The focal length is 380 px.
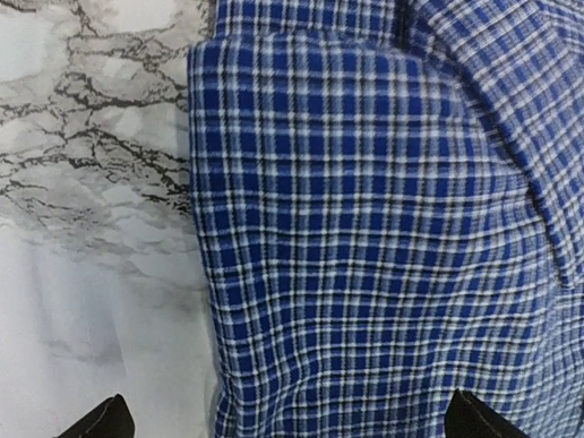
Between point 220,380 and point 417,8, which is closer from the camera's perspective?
point 417,8

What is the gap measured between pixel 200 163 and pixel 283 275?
0.034 metres

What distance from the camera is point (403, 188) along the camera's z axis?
0.277ft

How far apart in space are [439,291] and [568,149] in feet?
0.193

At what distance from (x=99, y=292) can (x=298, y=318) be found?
0.058m

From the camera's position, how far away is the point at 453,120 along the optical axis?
3.15 inches

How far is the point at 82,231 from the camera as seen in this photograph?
9.8 centimetres

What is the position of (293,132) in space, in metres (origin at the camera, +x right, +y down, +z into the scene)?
(0.000, -0.018, 0.079)

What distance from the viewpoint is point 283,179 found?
0.082 meters

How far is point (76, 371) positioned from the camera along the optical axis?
0.101 m

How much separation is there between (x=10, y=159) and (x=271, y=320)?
0.088 metres

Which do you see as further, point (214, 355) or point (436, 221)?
point (214, 355)

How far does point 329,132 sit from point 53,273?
0.087 m

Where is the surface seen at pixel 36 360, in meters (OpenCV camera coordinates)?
(-0.081, 0.045, 0.097)

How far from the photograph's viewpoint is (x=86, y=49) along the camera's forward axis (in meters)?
0.092

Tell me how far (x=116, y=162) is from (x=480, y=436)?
4.64 inches

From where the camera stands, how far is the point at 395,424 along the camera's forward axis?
4.05 inches

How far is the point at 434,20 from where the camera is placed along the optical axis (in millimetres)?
88

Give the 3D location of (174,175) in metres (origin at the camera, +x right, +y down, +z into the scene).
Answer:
(-0.033, -0.012, 0.103)

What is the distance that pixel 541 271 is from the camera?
94 millimetres
